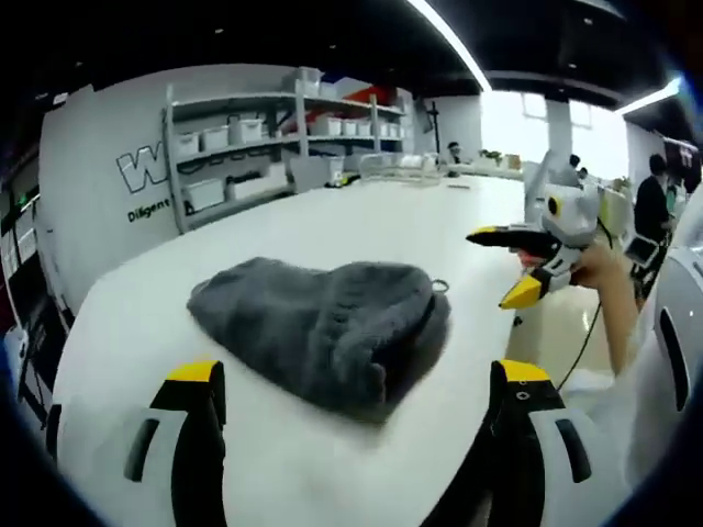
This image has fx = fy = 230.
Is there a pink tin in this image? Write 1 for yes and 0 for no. 0
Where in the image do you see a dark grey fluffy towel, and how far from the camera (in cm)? [319, 328], 19.9 centimetres
